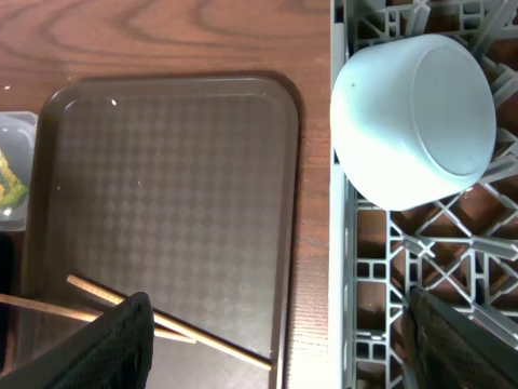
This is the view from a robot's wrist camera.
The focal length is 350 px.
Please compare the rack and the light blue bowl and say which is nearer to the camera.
light blue bowl
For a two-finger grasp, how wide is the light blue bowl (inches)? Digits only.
4
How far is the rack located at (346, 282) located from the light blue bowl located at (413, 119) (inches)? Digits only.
5
